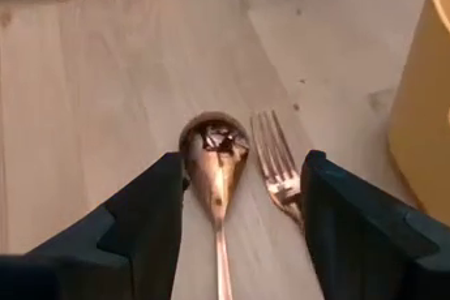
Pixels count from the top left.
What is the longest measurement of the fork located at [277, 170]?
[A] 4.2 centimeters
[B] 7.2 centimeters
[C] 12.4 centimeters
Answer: B
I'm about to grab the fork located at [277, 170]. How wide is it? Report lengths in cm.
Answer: 2.1 centimeters.
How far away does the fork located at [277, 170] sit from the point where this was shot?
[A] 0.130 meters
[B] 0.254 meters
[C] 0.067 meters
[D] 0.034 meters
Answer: B
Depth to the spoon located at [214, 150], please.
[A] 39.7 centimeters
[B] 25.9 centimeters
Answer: B
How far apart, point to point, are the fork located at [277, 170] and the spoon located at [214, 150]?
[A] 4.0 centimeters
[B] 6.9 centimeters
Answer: A
